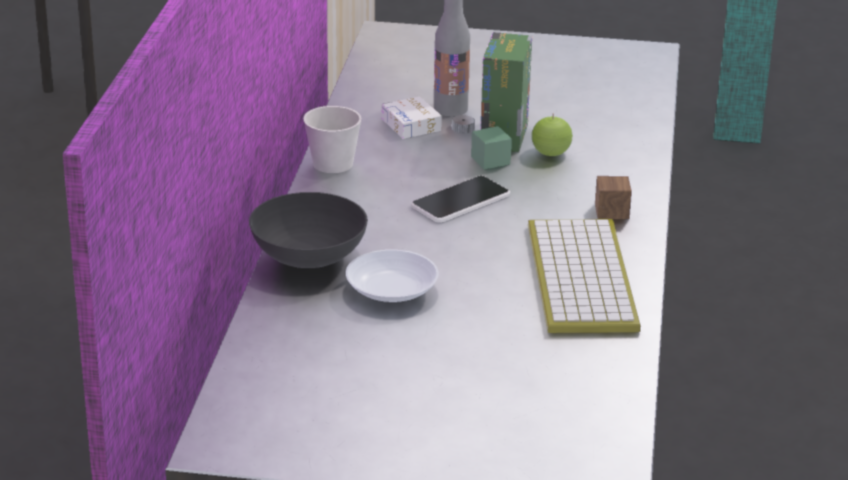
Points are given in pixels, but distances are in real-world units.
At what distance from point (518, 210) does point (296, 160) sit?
610 millimetres

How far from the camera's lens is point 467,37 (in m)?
3.097

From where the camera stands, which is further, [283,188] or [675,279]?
[675,279]

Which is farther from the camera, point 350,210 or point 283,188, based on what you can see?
point 283,188

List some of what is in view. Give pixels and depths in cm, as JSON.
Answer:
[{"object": "cup", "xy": [332, 137], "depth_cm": 292.2}, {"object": "keyboard", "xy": [582, 277], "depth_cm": 266.7}]

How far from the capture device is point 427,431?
2.361 meters

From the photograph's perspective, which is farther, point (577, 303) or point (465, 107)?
point (465, 107)

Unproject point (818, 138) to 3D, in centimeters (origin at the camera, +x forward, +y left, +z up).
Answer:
(464.3, -99.0, 25.5)

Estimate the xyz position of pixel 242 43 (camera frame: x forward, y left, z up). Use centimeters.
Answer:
(282.6, 27.7, 30.0)

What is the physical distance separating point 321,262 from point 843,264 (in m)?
1.796

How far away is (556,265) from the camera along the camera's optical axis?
2699 millimetres

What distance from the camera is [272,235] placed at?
275.8 cm

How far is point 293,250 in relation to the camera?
264.2 cm

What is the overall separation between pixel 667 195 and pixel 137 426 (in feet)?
3.167

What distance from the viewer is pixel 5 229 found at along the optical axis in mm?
4178

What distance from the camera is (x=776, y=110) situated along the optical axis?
4779mm

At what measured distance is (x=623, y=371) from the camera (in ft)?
8.161

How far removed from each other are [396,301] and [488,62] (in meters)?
0.538
